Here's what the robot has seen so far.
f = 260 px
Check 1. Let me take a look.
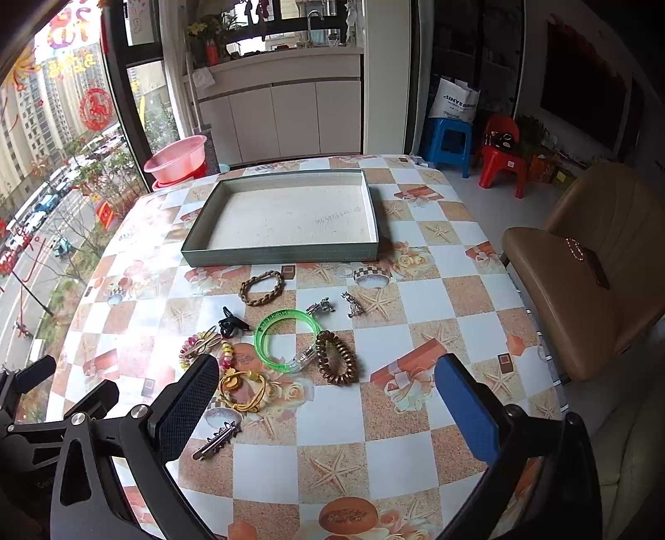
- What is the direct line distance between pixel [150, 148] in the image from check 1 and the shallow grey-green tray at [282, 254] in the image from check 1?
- 1.450 m
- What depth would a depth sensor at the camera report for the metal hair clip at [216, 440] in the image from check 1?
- 0.208 m
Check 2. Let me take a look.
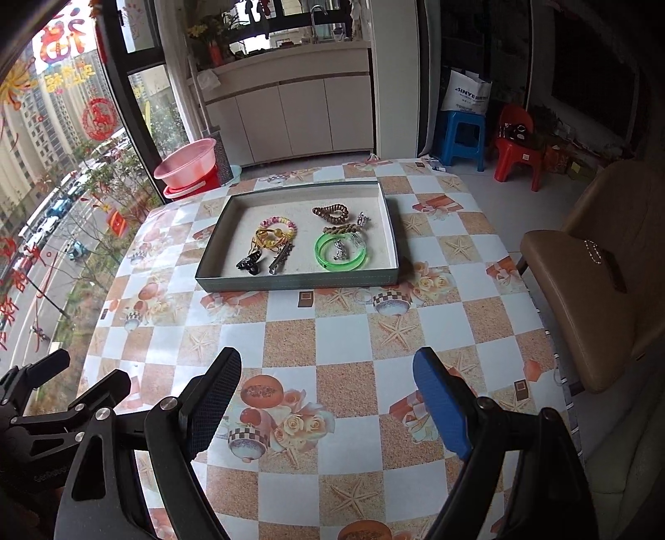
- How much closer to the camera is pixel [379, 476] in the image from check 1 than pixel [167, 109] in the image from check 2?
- 1.004 m
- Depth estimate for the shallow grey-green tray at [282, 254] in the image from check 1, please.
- 0.344 m
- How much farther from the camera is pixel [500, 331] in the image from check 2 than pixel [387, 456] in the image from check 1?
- 0.077 m
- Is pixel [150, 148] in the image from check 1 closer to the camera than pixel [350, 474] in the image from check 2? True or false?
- False
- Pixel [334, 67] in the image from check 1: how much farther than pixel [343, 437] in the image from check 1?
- 0.931 m
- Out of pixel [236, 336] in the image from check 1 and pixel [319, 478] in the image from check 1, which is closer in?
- Pixel [319, 478] in the image from check 1
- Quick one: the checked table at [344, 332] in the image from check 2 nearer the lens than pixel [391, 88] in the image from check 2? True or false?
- True
